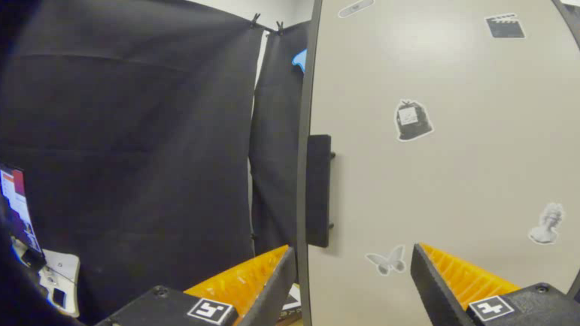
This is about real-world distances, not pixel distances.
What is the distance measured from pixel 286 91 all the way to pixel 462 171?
1.004m

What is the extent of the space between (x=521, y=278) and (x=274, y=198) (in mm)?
923

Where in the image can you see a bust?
[547, 224]

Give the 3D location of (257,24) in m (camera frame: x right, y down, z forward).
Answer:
(-0.238, -0.885, 1.171)

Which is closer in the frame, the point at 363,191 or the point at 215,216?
the point at 363,191

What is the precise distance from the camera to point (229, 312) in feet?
0.236

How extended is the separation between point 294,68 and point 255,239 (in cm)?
95.4

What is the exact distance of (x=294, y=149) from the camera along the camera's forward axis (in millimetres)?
1004

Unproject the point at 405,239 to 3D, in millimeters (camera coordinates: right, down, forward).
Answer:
(124, 99, 233)

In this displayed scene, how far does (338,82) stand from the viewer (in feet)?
1.002

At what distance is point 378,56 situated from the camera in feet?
0.873

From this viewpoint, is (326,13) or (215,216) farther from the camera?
(215,216)

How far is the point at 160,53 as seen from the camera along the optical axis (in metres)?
0.896

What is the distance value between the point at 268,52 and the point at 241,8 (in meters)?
0.684

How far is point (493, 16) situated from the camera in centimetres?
15.9

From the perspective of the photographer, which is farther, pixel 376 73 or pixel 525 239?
pixel 376 73

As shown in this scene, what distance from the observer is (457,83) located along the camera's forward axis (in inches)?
7.86

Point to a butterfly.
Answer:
[386,264]

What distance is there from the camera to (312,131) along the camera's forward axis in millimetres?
326
